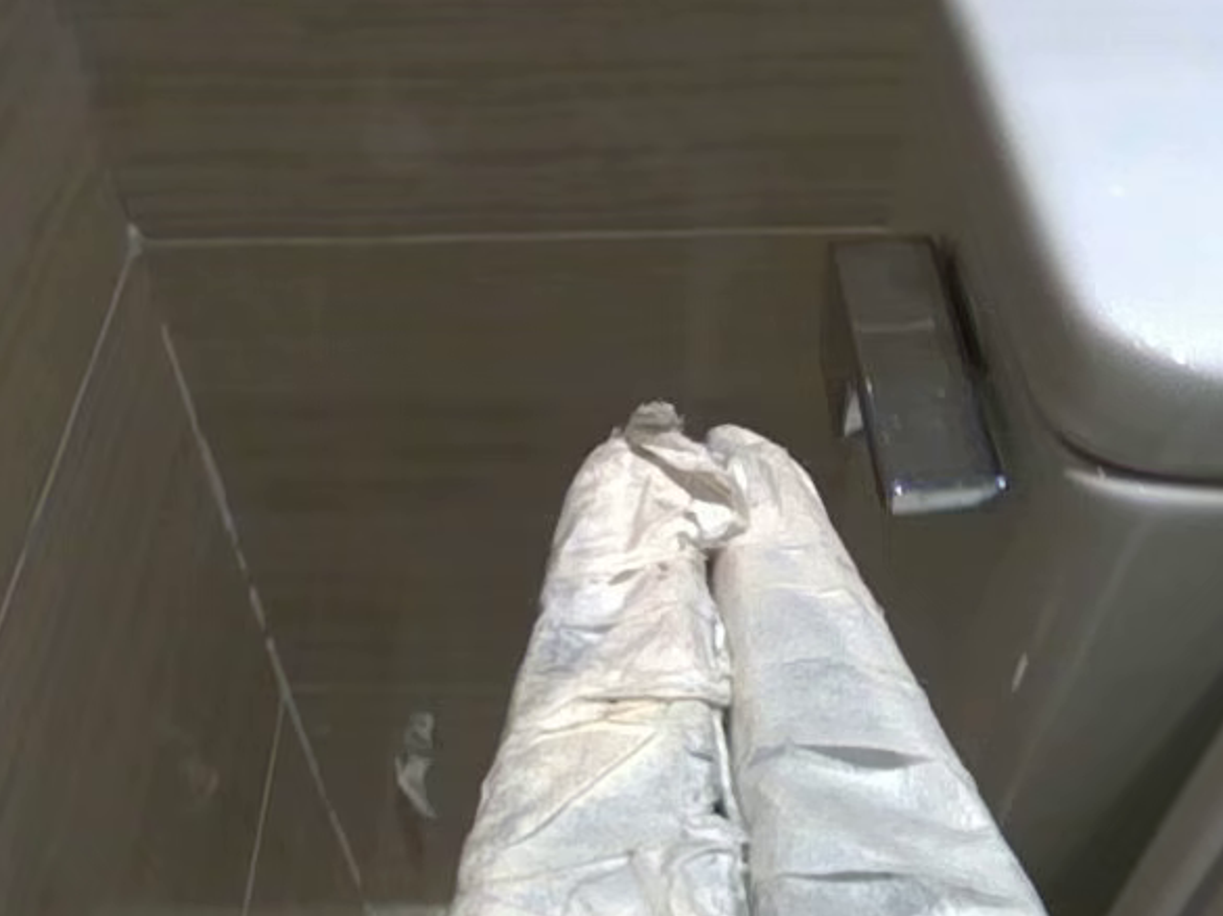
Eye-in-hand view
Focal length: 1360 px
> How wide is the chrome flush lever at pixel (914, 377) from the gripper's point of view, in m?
~0.029 m
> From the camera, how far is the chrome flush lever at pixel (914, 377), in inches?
~12.4 in
